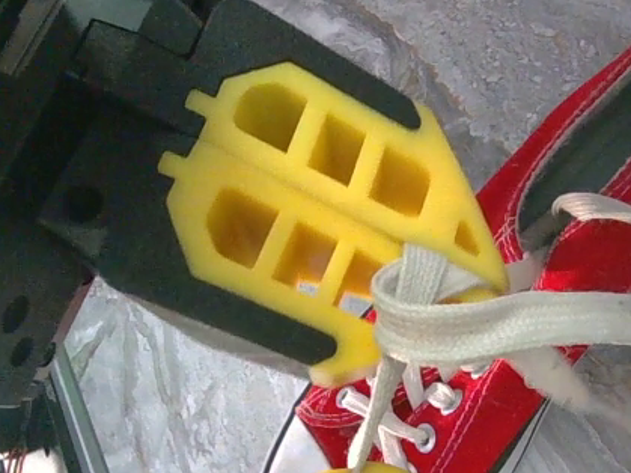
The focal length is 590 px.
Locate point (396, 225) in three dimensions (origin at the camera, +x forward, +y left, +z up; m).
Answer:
(0.099, -0.014, 0.002)

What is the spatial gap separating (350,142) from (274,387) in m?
0.228

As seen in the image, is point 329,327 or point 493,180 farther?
point 493,180

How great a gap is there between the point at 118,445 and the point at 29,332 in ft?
1.041

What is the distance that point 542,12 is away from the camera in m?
0.270

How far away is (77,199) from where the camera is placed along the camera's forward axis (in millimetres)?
92

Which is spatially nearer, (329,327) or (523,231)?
(329,327)

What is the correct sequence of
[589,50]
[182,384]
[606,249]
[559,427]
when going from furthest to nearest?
[182,384], [589,50], [559,427], [606,249]

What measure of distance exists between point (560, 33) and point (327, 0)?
0.167 metres

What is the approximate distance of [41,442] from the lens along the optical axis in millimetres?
433

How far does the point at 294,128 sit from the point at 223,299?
0.112ft

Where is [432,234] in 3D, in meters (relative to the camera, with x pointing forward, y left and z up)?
(0.101, -0.020, 0.000)

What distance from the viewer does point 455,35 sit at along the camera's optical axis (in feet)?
0.986

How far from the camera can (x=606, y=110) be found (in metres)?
0.177

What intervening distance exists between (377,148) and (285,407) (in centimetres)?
22.4

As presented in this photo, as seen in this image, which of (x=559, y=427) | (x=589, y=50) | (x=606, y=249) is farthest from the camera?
(x=589, y=50)

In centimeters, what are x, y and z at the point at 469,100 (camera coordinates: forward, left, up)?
(28.2, -7.4, 6.5)

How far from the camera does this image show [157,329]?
39.4 centimetres

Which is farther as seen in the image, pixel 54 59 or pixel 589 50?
pixel 589 50

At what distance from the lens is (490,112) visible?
272 millimetres

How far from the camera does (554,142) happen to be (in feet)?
0.613

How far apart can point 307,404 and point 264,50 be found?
17.4 cm

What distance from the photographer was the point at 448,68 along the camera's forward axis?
0.974 ft
